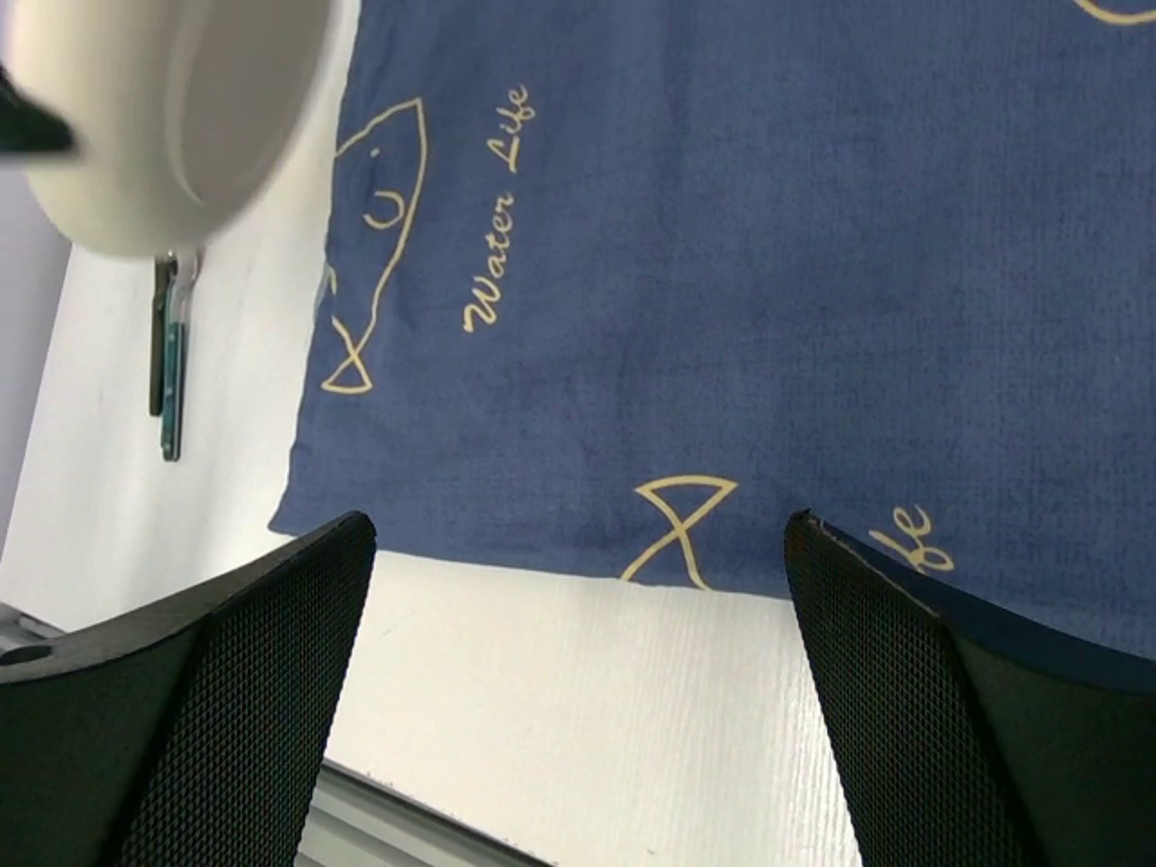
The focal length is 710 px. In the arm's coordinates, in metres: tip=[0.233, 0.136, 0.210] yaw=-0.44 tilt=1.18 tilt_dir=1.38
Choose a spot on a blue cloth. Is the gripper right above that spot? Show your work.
Blue cloth: at (813, 271)
Where the gripper would land: (806, 558)
Gap right in the picture ~ 0.015 m
Gap up in the picture ~ 0.128 m
Picture right, in the arm's axes = (cos(yaw), sin(yaw)) = (cos(-0.44), sin(-0.44)) = (0.905, -0.426)
Picture up, in the arm's axes = (-sin(yaw), cos(yaw)) = (0.426, 0.905)
Move = gap right * picture right + gap up * picture up = 0.015 * (0.905, -0.426) + 0.128 * (0.426, 0.905) = (0.068, 0.109) m
Target = tip + move = (0.233, 0.136) + (0.068, 0.109) = (0.301, 0.245) m
Distance to move = sqrt(0.068**2 + 0.109**2) = 0.128 m
Lined up (within 0.02 m)? 0.128 >= 0.02, so no
